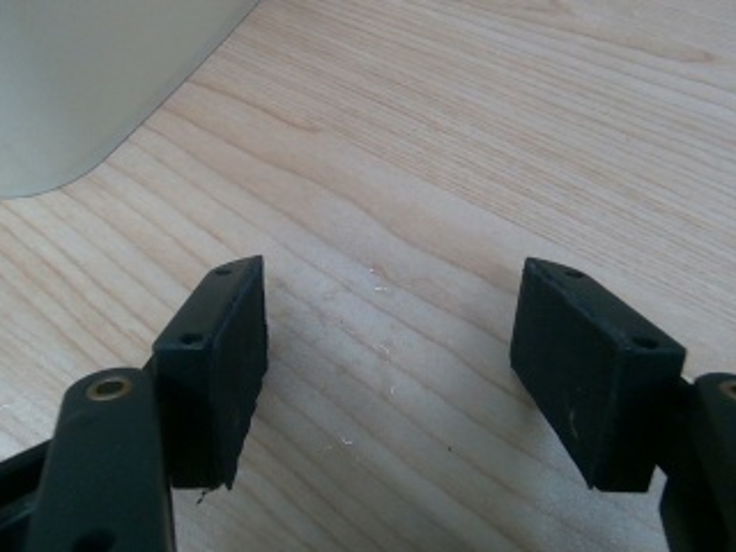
The 3D distance between point (79, 93) and point (366, 212) comes to 3.0 inches.
Out of point (270, 81) and point (21, 111), the one further from the camera is point (270, 81).
Between point (355, 392) and point (366, 212), the one that lies farther from the camera is point (366, 212).
The distance between the lens and point (148, 123) is 5.6 inches.
In this image, the depth of point (608, 376) is roughly 2.7 inches.
The z-distance from the camera to point (79, 93) is 4.6 inches.
The straight-line distance between point (270, 81) and point (608, 376) is 5.0 inches.
